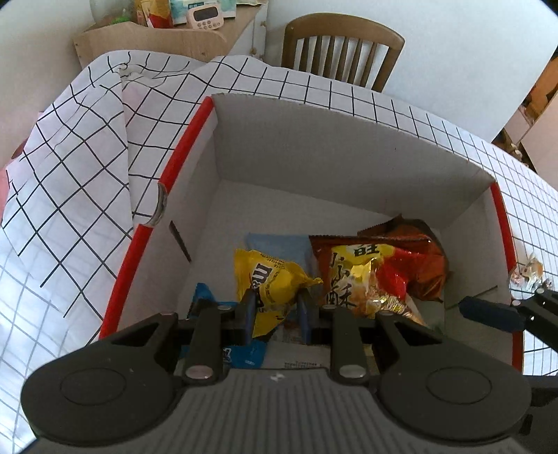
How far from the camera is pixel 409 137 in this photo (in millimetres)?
185

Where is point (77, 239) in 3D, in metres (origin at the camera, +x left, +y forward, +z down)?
(0.208, 0.216, 0.007)

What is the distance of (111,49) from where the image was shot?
0.328m

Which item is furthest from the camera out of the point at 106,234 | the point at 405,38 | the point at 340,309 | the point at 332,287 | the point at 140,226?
the point at 405,38

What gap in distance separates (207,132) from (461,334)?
0.287 meters

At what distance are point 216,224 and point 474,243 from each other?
259 mm

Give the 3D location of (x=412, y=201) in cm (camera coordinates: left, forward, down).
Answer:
(-14.0, 24.3, -3.2)

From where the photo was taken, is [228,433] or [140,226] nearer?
[228,433]

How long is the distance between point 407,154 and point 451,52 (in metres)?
1.019

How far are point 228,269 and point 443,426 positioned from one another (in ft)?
0.693

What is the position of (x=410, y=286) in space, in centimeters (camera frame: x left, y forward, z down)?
(-11.1, 19.3, 4.4)

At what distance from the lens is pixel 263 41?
2.369ft

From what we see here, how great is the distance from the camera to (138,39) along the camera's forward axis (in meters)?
0.324

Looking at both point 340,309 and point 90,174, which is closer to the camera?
point 340,309

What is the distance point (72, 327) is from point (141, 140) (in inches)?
9.19

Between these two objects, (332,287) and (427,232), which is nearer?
(332,287)

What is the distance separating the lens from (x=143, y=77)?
30.8cm

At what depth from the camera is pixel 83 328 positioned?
0.179 meters

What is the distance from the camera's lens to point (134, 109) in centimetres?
28.9

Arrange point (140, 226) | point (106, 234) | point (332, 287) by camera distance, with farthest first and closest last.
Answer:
point (106, 234)
point (332, 287)
point (140, 226)

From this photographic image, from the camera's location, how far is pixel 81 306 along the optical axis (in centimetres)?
18.9

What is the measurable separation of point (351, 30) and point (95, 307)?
89.1cm

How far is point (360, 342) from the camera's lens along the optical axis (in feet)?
0.242
